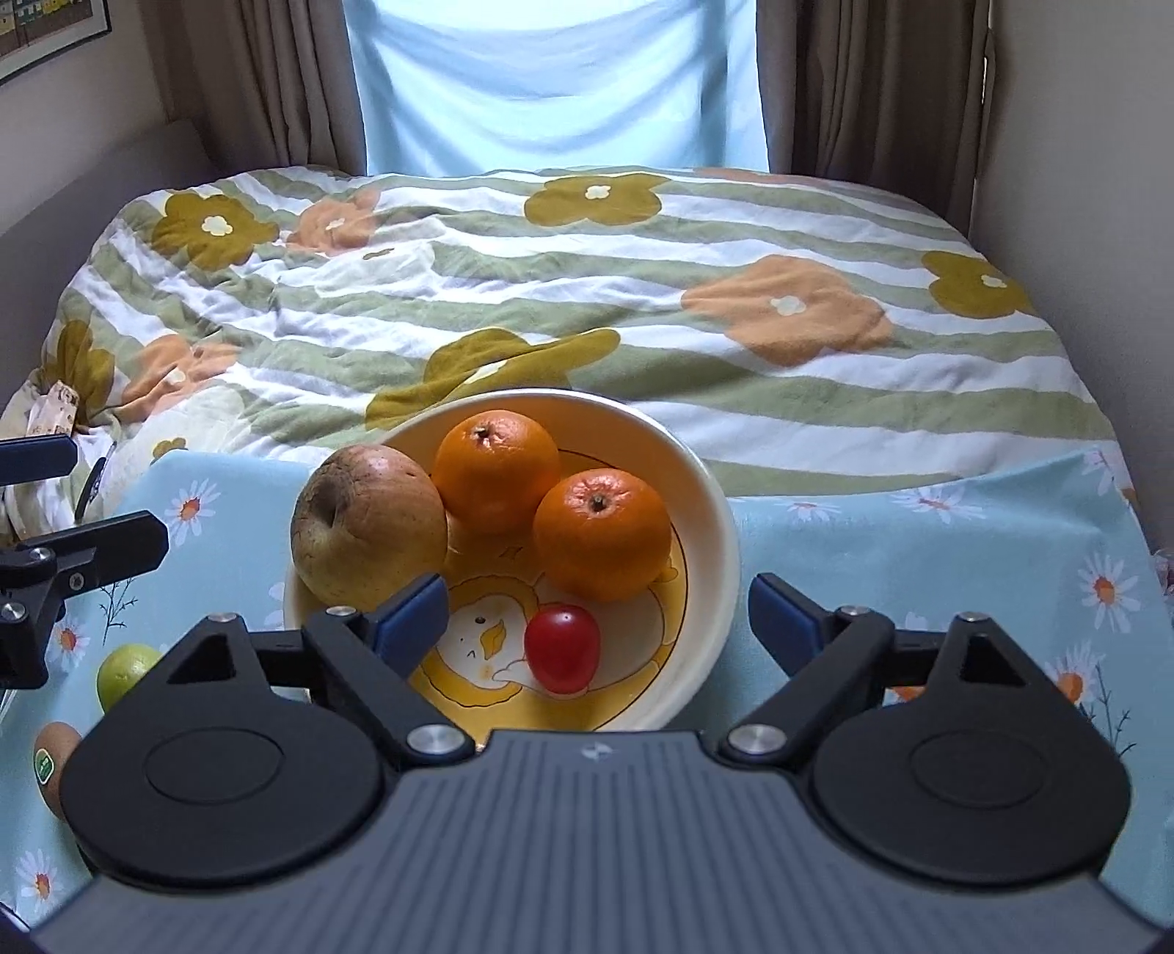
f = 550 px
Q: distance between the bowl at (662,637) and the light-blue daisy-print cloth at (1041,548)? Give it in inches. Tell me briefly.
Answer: Roughly 8.9 inches in a straight line.
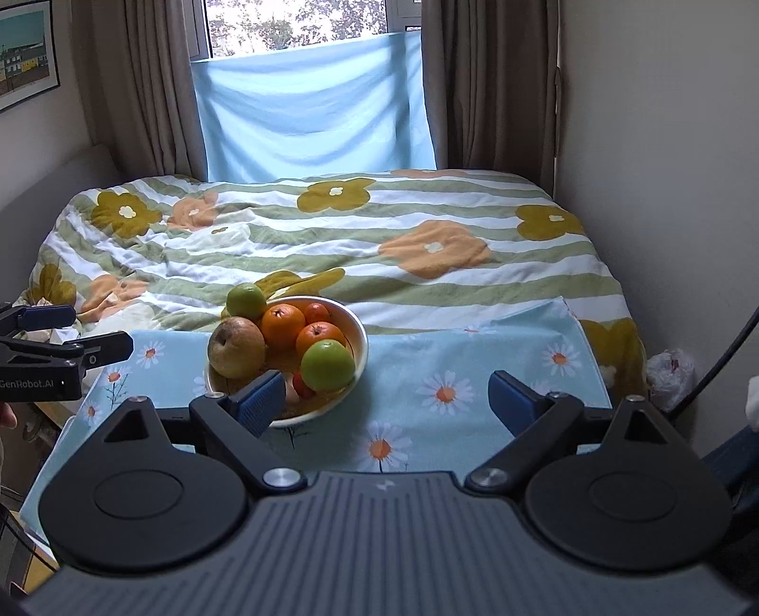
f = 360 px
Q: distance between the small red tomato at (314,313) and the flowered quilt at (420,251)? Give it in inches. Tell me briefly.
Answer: Roughly 20.6 inches in a straight line.
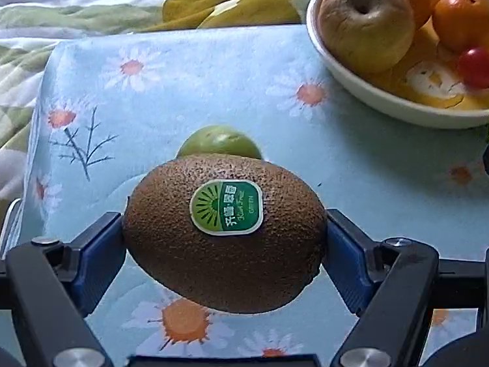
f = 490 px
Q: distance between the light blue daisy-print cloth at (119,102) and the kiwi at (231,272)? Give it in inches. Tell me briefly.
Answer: Roughly 10.3 inches in a straight line.
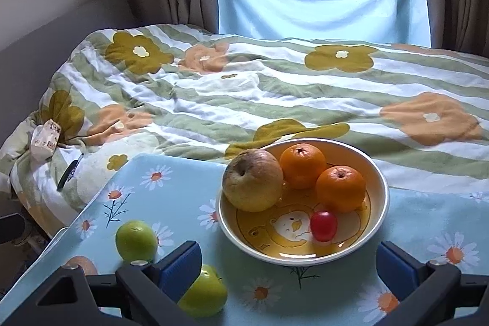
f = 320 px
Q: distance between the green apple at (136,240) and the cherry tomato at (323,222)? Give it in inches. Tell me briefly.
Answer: Roughly 8.3 inches in a straight line.
